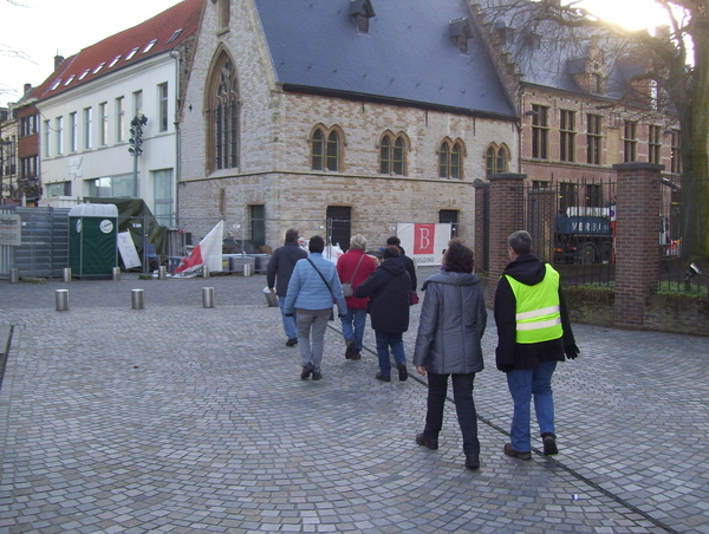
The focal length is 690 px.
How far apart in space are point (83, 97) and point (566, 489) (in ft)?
141

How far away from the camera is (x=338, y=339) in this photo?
36.3ft

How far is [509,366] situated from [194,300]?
1205 cm

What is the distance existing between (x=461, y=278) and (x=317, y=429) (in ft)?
6.29

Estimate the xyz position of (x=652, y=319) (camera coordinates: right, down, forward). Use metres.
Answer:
(4.93, 0.87, 11.44)

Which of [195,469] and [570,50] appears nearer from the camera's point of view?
[195,469]

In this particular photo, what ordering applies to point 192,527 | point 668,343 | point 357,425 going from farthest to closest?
point 668,343
point 357,425
point 192,527

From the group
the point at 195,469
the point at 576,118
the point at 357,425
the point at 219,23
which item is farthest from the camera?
the point at 576,118

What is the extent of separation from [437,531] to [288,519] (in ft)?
2.96

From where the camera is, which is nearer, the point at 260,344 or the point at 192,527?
the point at 192,527

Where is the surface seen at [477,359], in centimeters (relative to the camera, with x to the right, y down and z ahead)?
(95, 71, 534)

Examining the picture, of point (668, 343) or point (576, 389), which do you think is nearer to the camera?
point (576, 389)

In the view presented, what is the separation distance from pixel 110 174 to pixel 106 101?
13.6 feet

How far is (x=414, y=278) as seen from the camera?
905cm

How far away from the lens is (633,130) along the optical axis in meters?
40.7

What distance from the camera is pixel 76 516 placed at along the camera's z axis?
13.9ft

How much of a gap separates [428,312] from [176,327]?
297 inches

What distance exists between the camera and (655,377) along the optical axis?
26.8 feet

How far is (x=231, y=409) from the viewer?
268 inches

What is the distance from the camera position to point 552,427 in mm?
5449

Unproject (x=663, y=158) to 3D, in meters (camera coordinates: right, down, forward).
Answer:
(18.91, -6.62, 42.41)

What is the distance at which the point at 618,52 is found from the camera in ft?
54.4

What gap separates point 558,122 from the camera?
37000 mm
